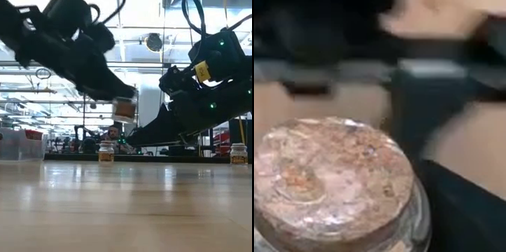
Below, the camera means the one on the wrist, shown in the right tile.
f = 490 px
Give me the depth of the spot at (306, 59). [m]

The camera is 0.171 metres from the spot at (306, 59).

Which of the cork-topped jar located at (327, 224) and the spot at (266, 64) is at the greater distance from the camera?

It's the spot at (266, 64).

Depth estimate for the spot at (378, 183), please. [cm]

Somewhere near 8.6 centimetres.

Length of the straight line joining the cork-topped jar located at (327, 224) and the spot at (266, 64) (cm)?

roughly 10.8 centimetres

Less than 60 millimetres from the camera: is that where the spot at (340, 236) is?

no

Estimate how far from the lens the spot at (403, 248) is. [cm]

I'd estimate 8.5 centimetres.

